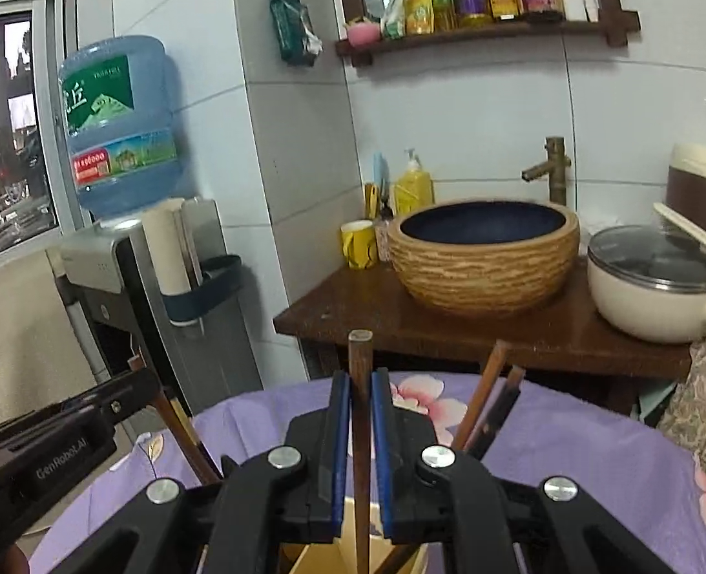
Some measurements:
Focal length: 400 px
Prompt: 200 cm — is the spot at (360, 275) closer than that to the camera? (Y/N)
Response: Y

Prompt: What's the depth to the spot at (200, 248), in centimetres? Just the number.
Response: 84.5

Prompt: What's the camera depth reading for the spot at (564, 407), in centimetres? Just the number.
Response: 42.2

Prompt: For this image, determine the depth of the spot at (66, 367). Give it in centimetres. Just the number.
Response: 82.5

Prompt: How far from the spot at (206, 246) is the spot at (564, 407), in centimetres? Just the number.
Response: 77.5

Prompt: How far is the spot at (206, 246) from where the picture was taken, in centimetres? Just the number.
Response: 85.8

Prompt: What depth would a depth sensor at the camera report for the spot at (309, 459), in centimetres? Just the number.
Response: 8.4

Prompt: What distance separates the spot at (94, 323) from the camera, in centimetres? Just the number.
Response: 84.7

